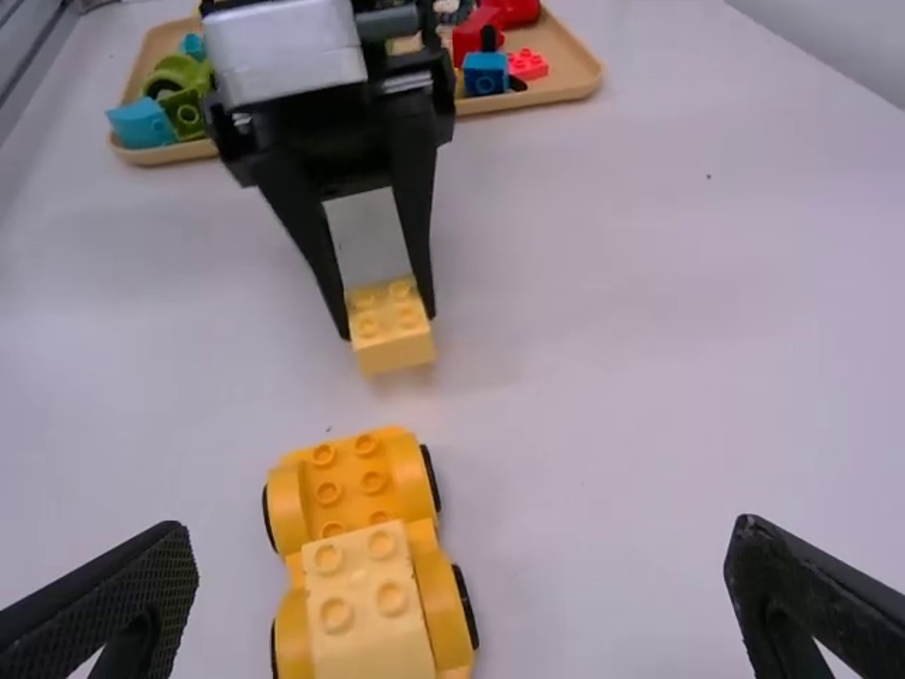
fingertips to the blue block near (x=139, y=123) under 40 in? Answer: yep
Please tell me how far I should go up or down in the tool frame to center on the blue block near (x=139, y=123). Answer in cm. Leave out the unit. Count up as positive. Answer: 4.6
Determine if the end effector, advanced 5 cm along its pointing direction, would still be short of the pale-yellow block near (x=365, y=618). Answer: nope
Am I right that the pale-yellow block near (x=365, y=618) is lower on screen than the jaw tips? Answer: yep
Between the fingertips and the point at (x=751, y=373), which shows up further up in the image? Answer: the point at (x=751, y=373)
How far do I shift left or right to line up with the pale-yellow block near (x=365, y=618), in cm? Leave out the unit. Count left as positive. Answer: 2.6
